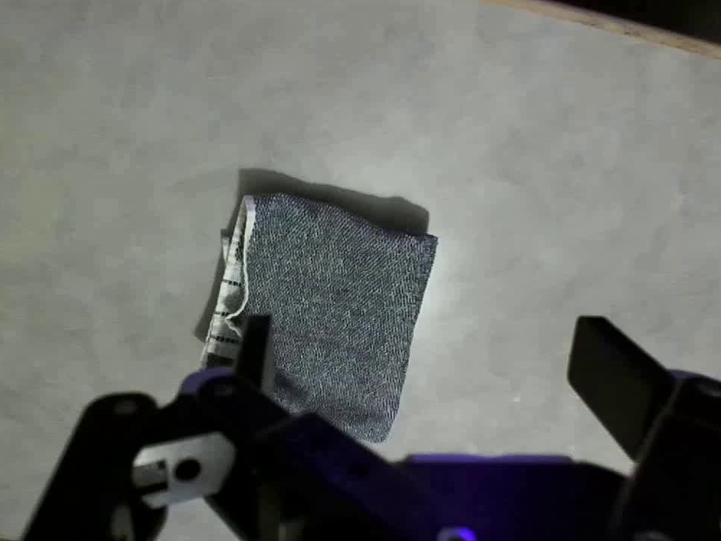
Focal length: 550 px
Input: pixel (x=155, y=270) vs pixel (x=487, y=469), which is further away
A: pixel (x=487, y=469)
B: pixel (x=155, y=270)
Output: B
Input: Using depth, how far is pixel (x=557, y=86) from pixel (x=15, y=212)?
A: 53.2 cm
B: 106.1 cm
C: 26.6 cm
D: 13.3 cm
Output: A
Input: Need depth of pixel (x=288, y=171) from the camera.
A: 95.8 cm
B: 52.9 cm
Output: B
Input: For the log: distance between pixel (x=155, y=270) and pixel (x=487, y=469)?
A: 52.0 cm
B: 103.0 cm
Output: A
